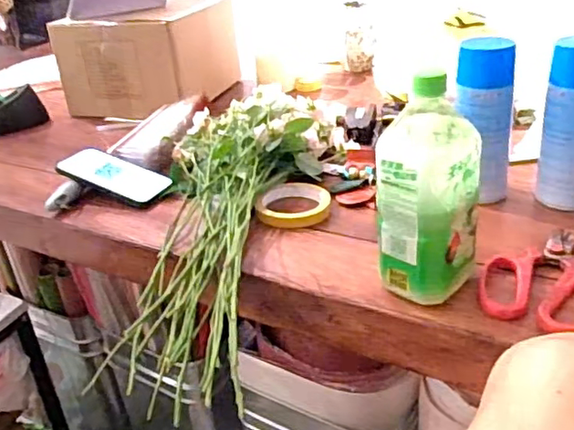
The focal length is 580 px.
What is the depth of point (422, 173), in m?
0.49
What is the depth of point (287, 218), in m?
0.73
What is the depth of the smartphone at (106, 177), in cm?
84.6
